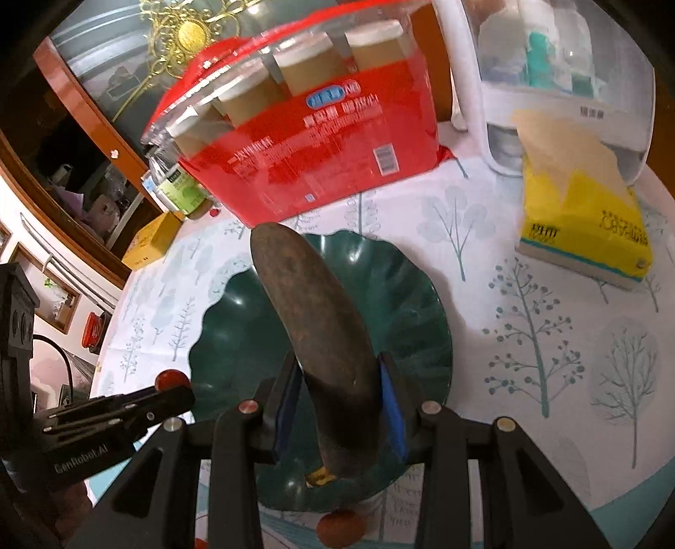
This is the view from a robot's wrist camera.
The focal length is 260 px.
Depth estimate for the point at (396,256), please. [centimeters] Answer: 19.9
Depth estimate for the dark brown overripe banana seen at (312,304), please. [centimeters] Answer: 10.4
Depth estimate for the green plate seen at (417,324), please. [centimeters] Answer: 17.4
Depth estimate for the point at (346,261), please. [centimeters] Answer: 22.8
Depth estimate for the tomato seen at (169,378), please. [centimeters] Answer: 14.2
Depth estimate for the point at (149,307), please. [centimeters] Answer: 37.4
